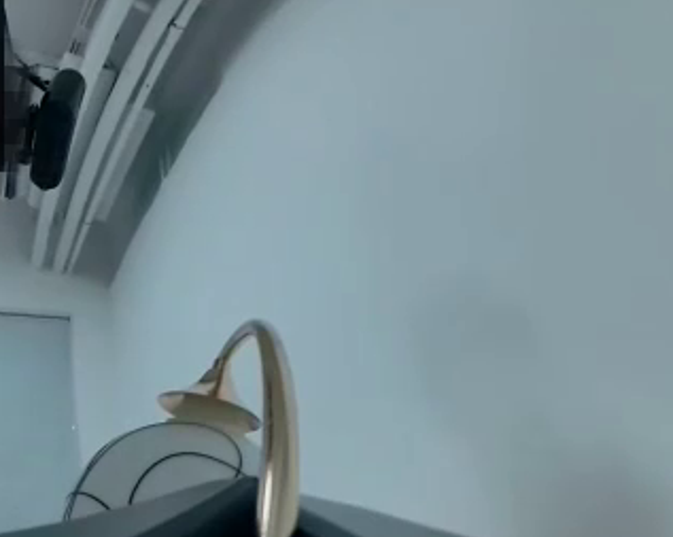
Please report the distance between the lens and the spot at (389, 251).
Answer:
It's 26.5 in away.
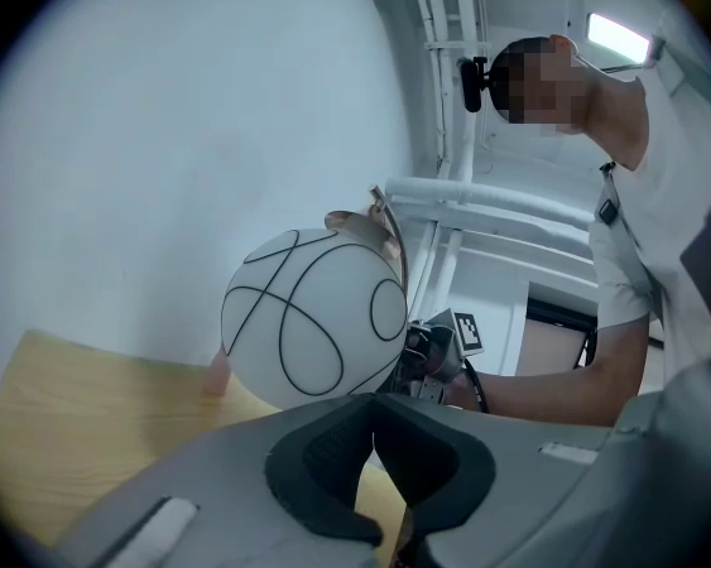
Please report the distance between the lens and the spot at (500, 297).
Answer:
It's 45.6 in away.
